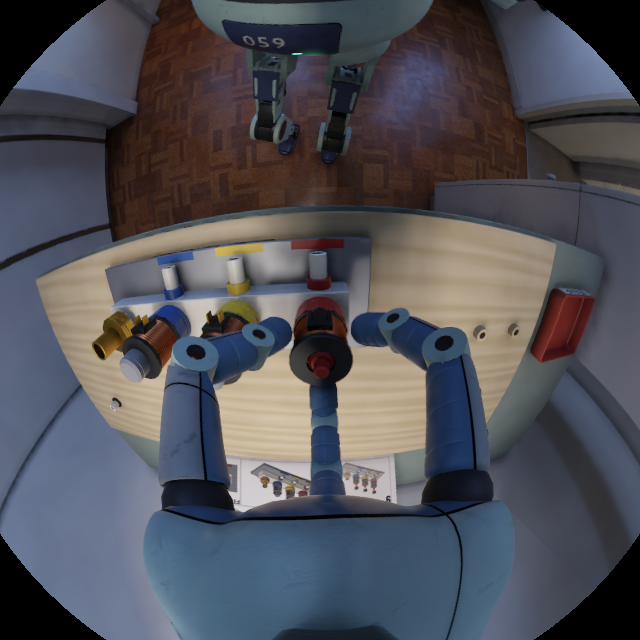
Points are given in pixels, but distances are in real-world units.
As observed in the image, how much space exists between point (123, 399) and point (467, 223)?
0.524m

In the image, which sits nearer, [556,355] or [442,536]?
[442,536]

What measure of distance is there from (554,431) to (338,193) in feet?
4.261

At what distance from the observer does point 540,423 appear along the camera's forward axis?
482 millimetres

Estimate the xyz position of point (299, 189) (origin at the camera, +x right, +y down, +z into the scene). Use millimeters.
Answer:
(-92, -588, 930)

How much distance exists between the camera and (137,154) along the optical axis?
0.751m

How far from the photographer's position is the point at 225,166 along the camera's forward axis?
85.7cm

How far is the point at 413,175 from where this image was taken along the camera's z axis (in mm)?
887

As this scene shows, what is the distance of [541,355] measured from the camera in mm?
223

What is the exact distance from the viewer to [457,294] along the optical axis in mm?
199

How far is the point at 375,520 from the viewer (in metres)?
0.021

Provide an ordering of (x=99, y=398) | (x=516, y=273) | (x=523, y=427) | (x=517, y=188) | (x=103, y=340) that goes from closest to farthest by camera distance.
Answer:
1. (x=103, y=340)
2. (x=516, y=273)
3. (x=99, y=398)
4. (x=523, y=427)
5. (x=517, y=188)

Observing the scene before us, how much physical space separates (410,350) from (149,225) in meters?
1.404

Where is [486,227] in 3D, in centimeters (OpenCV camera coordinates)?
(15.6, -8.7, 16.6)

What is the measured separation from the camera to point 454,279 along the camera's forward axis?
19.1 centimetres

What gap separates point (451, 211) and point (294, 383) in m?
0.930

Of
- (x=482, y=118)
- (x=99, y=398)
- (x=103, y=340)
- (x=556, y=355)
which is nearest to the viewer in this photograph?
(x=103, y=340)

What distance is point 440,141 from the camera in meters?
0.789

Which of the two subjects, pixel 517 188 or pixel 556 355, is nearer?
pixel 556 355

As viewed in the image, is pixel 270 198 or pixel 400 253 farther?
pixel 270 198

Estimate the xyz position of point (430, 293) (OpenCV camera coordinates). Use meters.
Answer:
(0.103, -0.025, 0.198)

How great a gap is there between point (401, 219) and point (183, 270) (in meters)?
0.188

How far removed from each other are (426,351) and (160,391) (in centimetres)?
32.9
